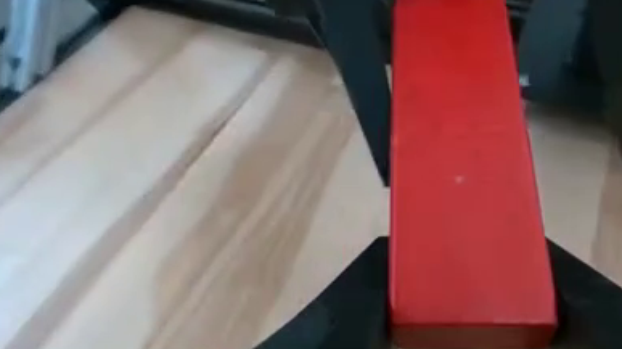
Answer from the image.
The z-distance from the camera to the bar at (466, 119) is 0.092 metres.
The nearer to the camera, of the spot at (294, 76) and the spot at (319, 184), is the spot at (319, 184).
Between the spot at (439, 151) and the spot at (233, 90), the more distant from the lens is the spot at (233, 90).
